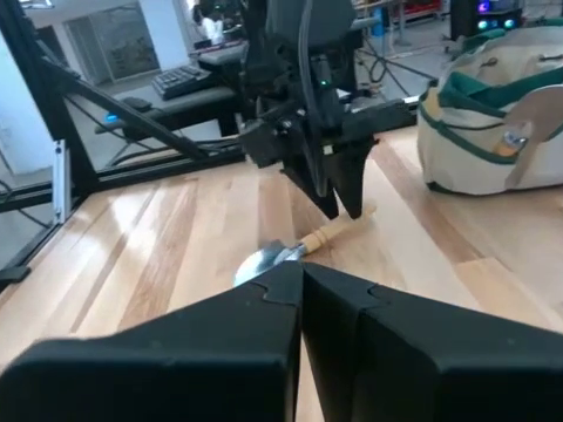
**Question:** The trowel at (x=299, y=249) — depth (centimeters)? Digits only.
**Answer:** 38.9

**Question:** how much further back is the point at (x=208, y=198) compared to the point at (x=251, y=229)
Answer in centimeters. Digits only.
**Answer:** 10.0

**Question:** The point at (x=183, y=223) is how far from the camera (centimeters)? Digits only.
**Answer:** 50.8

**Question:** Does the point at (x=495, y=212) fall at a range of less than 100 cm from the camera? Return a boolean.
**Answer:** True

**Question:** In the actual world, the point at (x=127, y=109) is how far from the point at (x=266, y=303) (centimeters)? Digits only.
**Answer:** 64.4

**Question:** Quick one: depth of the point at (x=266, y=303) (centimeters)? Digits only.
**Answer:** 6.5

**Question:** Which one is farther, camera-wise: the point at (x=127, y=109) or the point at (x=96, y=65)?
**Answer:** point at (x=96, y=65)

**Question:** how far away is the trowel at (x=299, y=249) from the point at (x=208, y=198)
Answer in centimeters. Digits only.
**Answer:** 22.1

